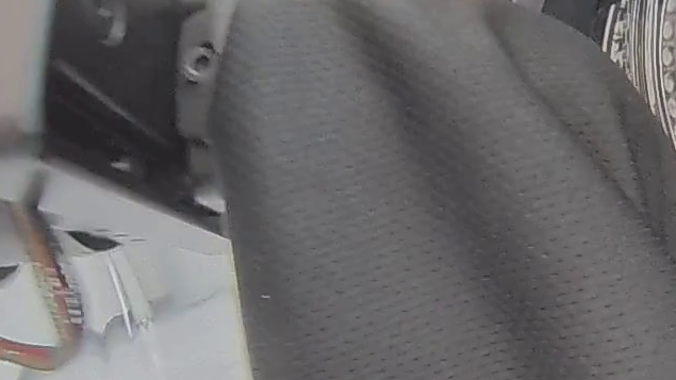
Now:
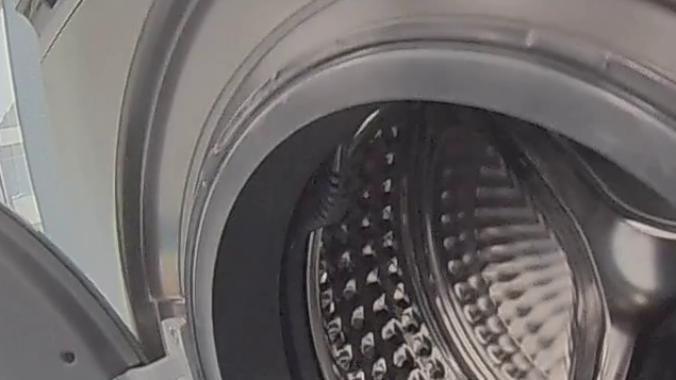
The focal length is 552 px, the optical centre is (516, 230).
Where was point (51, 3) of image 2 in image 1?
out of view
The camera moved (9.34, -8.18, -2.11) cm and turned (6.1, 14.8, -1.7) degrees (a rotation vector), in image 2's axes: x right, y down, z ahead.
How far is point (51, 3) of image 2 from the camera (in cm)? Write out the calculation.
Match in image 1: out of view, so can't triangulate
Depth: about 26.7 cm
